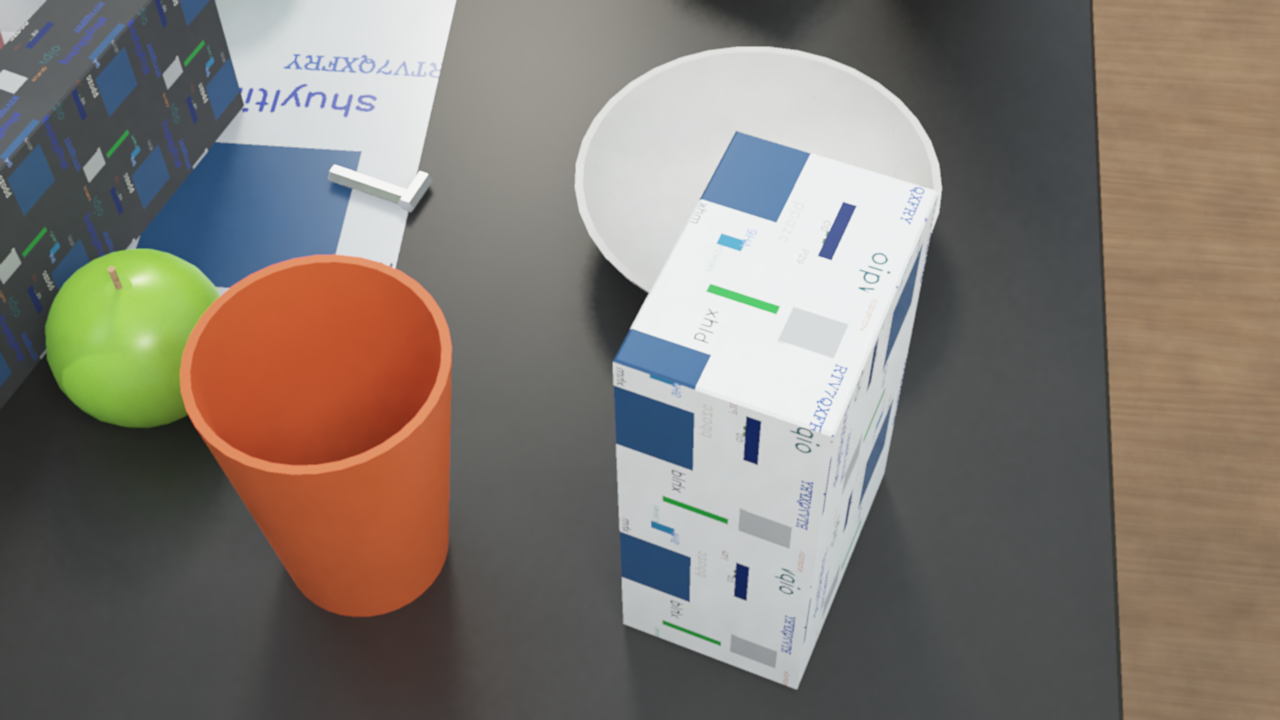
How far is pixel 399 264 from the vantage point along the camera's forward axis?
26.85 inches

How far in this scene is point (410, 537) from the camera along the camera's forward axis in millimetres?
555

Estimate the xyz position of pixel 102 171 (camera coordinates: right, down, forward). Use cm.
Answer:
(-20.2, -7.1, 65.2)

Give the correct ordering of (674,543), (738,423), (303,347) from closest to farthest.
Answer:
1. (738,423)
2. (674,543)
3. (303,347)

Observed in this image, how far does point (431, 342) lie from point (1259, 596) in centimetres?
107.9

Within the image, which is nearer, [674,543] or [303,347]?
[674,543]

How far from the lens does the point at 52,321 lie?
605 millimetres

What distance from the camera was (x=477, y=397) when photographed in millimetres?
645

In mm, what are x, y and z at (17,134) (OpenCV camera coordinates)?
(-217, -79, 604)

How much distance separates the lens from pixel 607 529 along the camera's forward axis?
0.61 m

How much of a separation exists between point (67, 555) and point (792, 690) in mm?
257

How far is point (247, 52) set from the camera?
2.465 ft

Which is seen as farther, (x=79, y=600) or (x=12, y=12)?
(x=12, y=12)

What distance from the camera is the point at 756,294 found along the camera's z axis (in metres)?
0.48

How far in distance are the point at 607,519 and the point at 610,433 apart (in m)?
0.04

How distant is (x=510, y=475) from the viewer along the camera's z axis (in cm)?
62.5

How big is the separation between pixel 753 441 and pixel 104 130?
0.31 metres
